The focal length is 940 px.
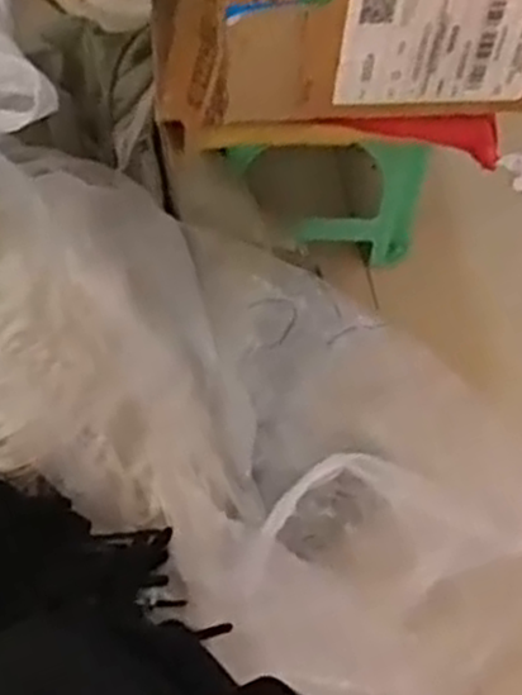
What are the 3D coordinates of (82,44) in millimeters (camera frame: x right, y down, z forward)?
(-202, -343, 1050)

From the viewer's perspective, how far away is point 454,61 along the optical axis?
750mm

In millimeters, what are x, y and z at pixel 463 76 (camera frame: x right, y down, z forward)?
(156, -212, 762)

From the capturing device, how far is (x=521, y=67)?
0.77 meters

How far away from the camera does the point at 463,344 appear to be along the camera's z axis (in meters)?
1.04

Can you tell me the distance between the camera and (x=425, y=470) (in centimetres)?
79.2

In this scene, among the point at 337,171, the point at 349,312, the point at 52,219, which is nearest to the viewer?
the point at 52,219

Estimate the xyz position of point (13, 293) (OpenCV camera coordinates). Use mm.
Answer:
(-194, -42, 719)

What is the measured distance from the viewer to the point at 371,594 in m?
0.78

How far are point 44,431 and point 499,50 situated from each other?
0.46 m

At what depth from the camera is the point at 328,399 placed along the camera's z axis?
0.80 metres

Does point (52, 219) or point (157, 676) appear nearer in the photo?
point (157, 676)

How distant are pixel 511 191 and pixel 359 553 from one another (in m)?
0.53

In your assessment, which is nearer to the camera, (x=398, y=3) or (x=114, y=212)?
(x=398, y=3)

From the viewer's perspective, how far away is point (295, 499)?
749 mm

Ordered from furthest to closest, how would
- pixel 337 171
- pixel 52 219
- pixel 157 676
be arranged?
pixel 337 171 > pixel 52 219 > pixel 157 676

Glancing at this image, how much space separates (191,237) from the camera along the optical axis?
83.0cm

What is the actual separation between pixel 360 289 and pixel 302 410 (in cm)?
23.1

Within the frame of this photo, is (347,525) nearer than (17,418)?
No

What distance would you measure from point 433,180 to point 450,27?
412mm

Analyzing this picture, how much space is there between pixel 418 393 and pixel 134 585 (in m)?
0.29

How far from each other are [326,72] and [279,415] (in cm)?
27.5

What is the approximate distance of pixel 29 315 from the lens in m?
0.73
